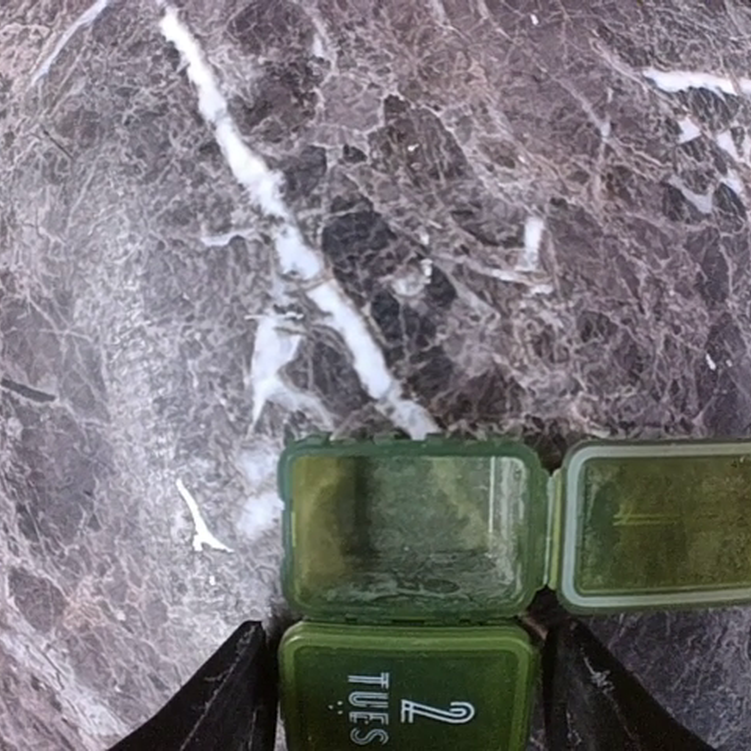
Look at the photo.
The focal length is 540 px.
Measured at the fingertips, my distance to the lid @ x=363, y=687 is 0.02 metres.
